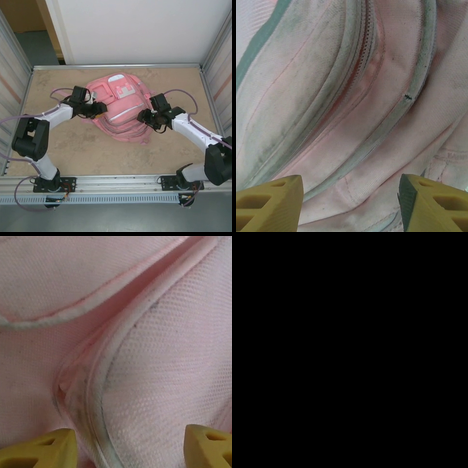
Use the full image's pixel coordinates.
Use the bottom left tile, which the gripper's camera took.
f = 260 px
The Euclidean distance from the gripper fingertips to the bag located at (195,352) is 2 in.
